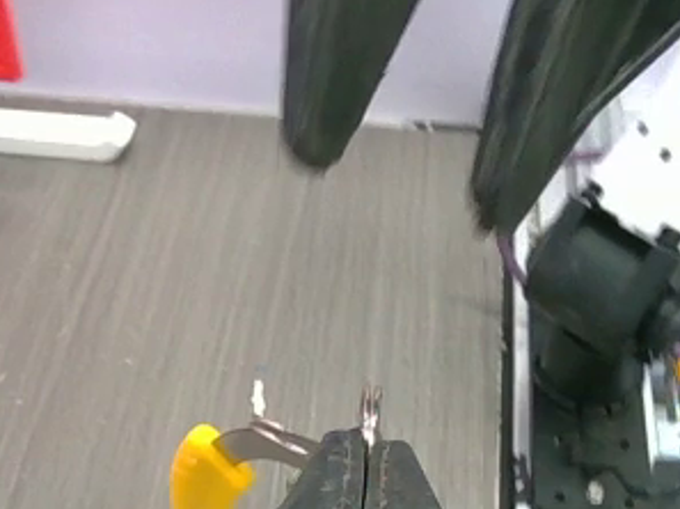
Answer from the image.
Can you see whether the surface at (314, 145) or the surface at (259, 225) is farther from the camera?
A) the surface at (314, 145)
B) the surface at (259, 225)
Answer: B) the surface at (259, 225)
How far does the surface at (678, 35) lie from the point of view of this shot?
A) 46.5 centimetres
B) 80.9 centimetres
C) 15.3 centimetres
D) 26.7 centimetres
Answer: C) 15.3 centimetres
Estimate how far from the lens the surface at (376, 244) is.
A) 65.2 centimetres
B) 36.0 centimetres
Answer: A) 65.2 centimetres
